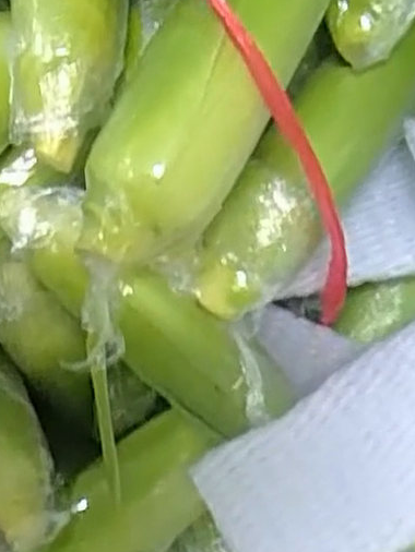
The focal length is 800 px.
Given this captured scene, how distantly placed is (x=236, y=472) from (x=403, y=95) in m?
0.192

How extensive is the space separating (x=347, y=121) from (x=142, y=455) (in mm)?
195

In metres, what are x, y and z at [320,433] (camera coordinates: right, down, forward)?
(0.049, 0.069, 0.367)

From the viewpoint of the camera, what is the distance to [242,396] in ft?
1.268

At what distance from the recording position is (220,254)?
1.210ft

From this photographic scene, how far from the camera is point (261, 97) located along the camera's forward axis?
0.320m

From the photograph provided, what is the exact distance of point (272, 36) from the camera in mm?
330

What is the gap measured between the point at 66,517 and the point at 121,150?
7.77 inches

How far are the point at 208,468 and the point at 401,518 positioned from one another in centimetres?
8.1

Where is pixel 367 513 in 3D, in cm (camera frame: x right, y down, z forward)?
(6.4, 9.7, 34.8)

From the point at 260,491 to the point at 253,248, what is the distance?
104 millimetres

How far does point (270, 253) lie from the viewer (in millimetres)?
363

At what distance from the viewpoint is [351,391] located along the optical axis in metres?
0.376

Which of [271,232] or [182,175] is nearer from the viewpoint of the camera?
[182,175]

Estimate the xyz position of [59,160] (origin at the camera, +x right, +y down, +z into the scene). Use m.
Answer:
(-0.063, -0.049, 0.333)

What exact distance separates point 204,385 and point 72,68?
0.533 feet

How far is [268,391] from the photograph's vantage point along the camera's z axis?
388 millimetres

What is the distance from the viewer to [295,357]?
44.6 centimetres

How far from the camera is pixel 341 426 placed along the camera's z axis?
0.368 metres
